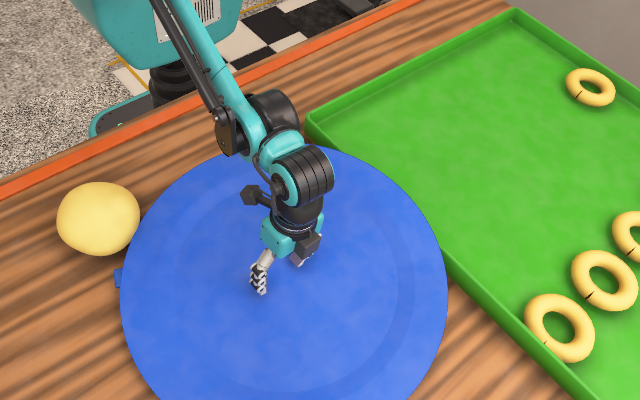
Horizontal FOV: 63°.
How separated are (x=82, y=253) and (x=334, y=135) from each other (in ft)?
1.746

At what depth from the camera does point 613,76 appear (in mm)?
1270

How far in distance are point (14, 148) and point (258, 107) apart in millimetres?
1598

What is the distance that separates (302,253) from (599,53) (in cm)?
193.2

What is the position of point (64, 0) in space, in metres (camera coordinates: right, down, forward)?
(-1.186, -0.926, 2.404)

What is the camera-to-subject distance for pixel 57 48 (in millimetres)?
2216

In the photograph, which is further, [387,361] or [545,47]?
[545,47]

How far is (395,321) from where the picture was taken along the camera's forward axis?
845 millimetres

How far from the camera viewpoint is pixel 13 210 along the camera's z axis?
0.905 meters

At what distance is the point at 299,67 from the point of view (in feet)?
3.976

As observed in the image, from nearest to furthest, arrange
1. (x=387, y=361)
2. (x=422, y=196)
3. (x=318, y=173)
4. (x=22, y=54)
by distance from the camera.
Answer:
(x=318, y=173)
(x=387, y=361)
(x=422, y=196)
(x=22, y=54)

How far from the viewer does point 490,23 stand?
1340 millimetres

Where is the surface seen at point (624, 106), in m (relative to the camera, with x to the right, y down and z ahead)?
(0.742, -0.228, 1.262)

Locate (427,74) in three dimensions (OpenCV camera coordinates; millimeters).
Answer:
(258, -301, 1240)

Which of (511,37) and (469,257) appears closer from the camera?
(469,257)

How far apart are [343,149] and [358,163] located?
3.61 inches

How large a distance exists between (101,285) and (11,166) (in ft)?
4.168

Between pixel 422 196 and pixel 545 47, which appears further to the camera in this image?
pixel 545 47

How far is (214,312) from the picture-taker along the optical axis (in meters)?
0.833

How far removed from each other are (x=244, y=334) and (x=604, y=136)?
930 millimetres

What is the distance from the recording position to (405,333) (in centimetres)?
82.9

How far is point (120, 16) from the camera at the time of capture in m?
1.125

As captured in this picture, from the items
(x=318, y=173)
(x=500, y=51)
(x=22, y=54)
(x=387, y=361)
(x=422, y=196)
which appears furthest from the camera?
(x=22, y=54)
